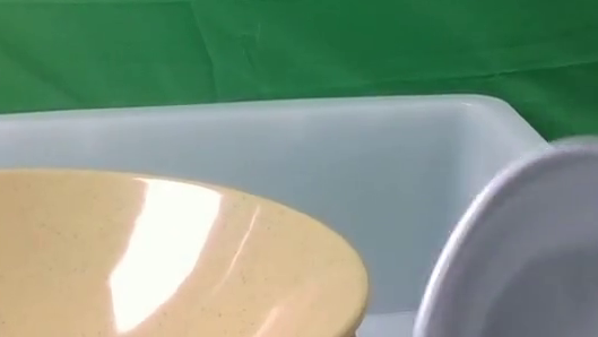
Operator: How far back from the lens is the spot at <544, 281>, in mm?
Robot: Around 340 millimetres.
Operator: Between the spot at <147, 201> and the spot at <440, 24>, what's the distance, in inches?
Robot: It comes to 15.2 inches.
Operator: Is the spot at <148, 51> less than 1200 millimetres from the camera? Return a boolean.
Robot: true
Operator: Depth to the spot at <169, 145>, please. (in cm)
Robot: The depth is 72.5 centimetres.
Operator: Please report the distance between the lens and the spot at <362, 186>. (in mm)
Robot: Its depth is about 738 millimetres.
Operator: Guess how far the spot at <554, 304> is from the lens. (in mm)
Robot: It's about 342 millimetres away.
